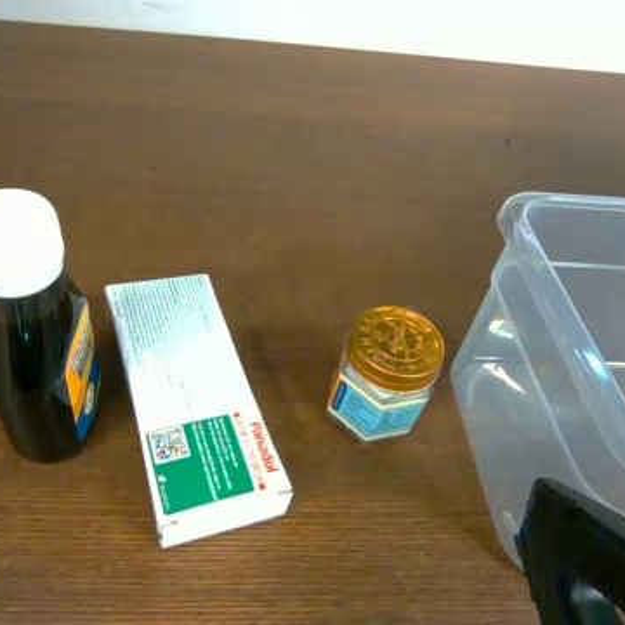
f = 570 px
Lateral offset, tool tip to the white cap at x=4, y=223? 3.0 inches left
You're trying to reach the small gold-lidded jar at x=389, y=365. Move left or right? Right
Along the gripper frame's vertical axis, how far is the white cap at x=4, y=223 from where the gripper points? 0.9 inches up
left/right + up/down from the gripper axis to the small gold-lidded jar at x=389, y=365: 2.2 inches right, 1.8 inches down
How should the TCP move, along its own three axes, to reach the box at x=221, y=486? 0.4 inches left, 3.0 inches down, 3.4 inches forward
